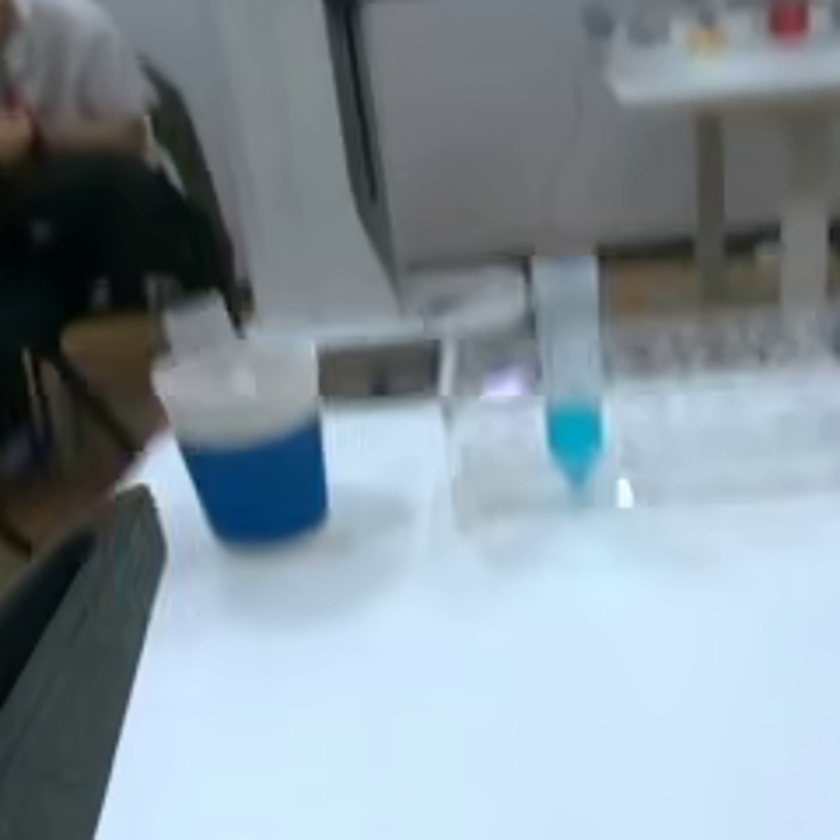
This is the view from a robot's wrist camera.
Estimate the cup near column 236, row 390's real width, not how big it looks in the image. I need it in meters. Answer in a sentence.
A grasp on the cup near column 236, row 390 requires a jaw opening of about 0.063 meters.
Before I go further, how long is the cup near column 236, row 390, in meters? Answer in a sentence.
A ruler laid along the cup near column 236, row 390 would read about 0.097 meters.
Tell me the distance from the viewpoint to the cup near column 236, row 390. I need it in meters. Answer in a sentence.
The distance from the camera to the cup near column 236, row 390 is 0.504 meters.
